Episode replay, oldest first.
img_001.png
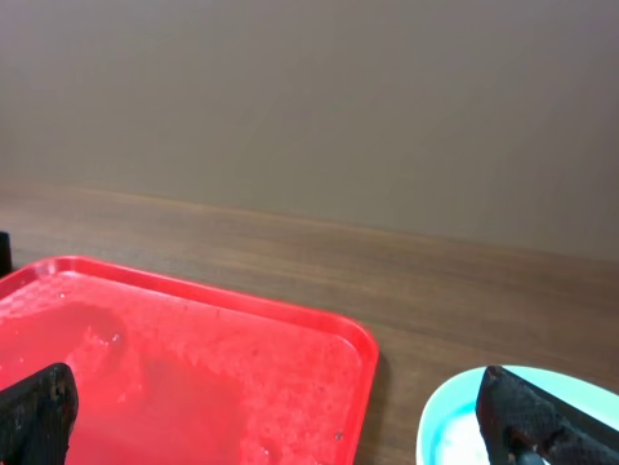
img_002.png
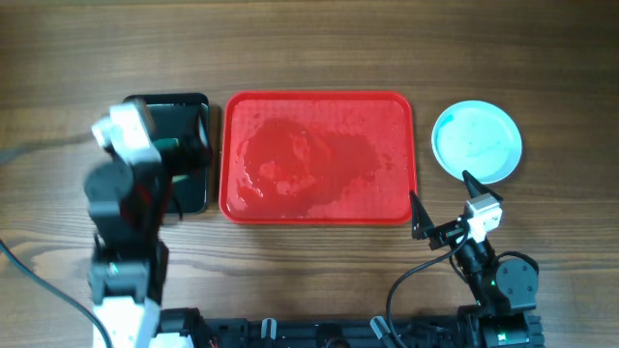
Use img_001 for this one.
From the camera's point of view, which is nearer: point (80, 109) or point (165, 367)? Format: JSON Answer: {"value": "point (165, 367)"}
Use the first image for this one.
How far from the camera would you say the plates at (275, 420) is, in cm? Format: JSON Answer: {"value_cm": 30.9}
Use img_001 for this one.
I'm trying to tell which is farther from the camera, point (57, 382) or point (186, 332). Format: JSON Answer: {"value": "point (186, 332)"}
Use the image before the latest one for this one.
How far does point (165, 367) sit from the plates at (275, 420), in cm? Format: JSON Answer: {"value_cm": 10.8}
